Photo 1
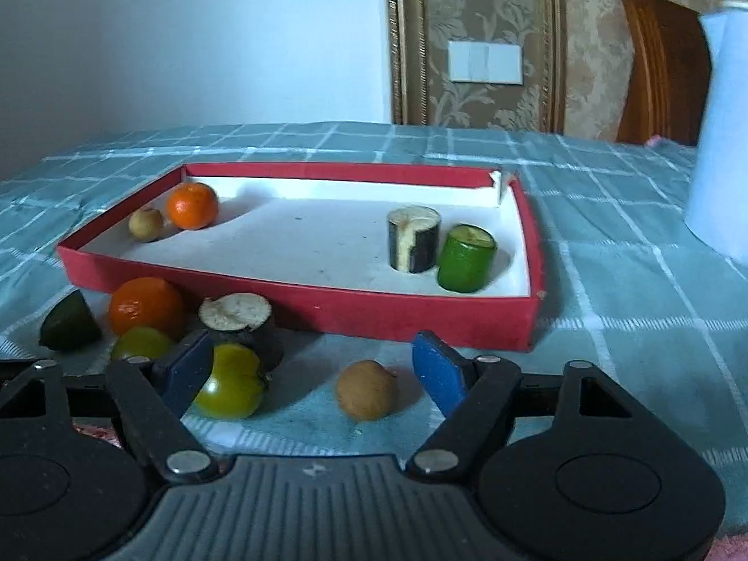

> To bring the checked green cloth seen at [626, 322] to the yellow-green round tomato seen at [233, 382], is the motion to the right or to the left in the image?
left
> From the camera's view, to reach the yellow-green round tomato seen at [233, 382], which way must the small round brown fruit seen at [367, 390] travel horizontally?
left
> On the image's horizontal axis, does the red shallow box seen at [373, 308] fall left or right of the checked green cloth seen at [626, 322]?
left
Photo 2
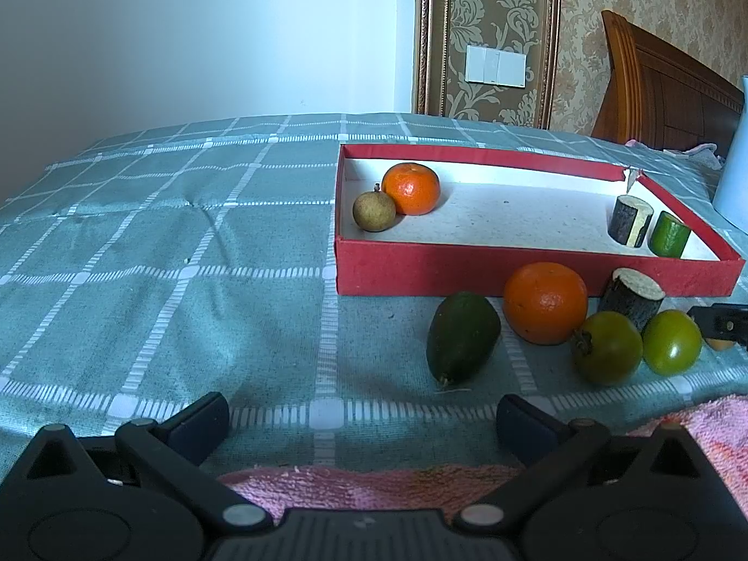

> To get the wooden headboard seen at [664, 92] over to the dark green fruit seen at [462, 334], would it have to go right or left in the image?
left
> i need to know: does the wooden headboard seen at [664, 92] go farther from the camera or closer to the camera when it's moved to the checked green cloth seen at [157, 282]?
closer
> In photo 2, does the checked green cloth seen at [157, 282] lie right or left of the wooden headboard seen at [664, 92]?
left
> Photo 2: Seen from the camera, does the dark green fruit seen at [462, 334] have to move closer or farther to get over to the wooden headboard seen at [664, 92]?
farther
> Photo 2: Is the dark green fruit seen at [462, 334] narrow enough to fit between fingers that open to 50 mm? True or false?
True
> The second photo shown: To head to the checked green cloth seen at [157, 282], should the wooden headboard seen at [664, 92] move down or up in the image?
down
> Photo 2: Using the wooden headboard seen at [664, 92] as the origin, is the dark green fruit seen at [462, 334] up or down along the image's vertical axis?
down
